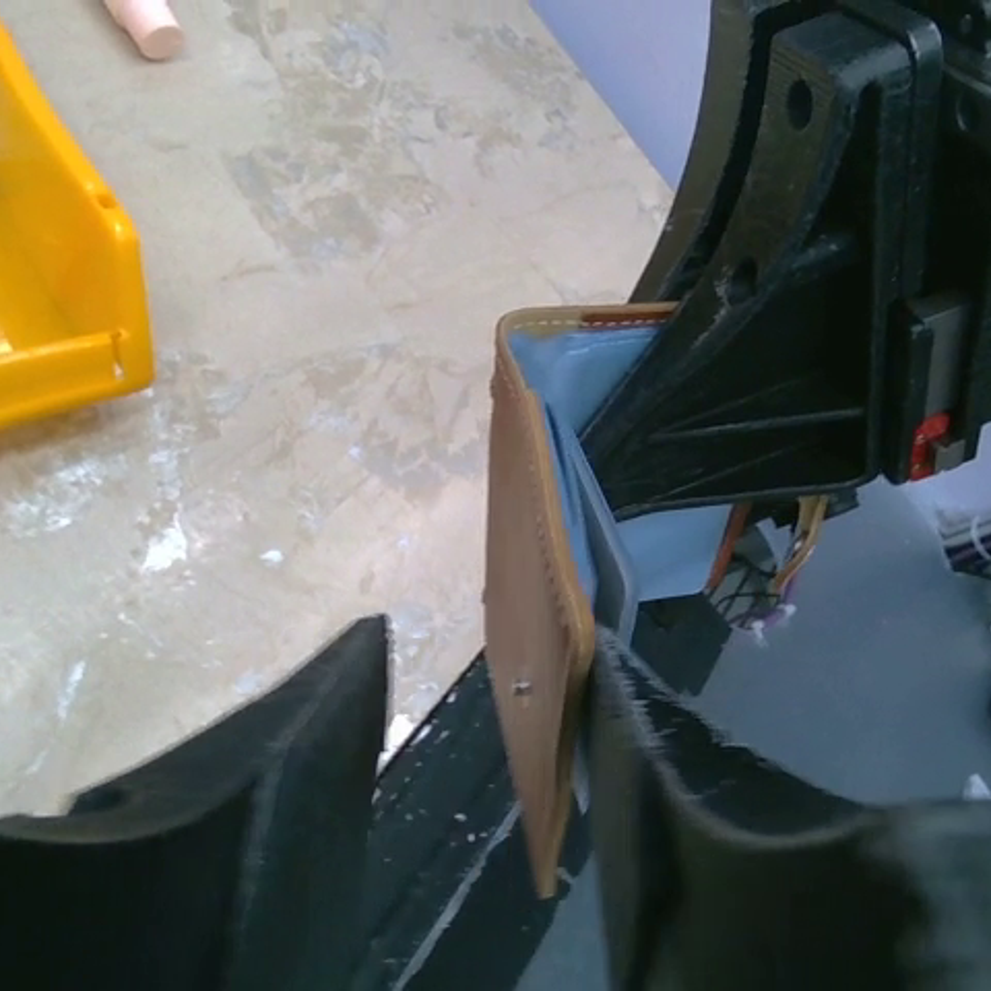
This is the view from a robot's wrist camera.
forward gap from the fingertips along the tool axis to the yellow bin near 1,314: 20.9 cm.
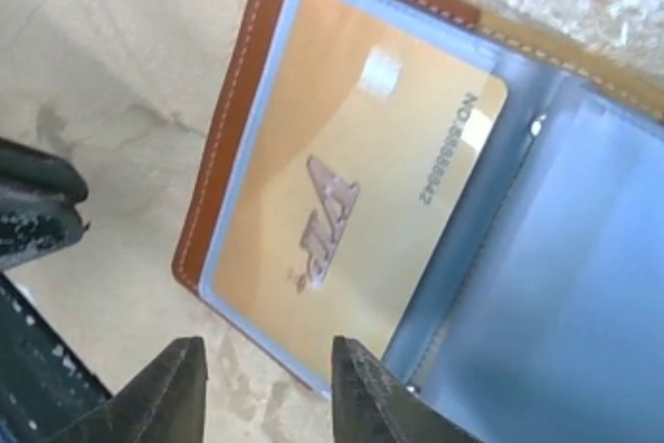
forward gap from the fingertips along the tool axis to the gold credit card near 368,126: 4.7 cm.
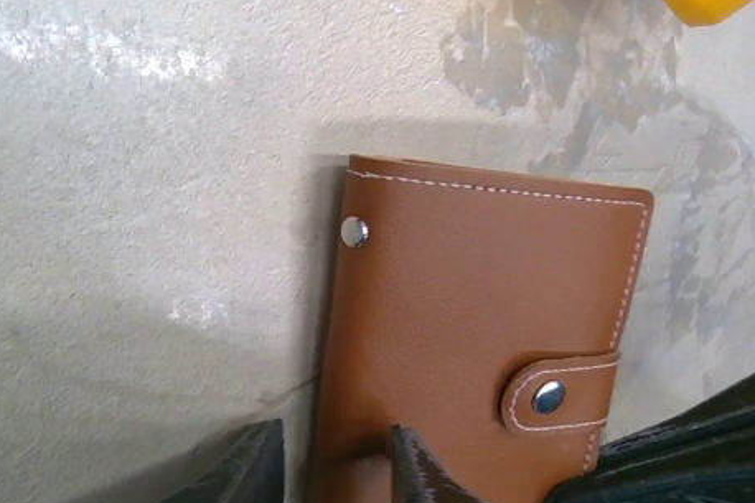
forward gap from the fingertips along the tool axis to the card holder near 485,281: 2.6 cm.
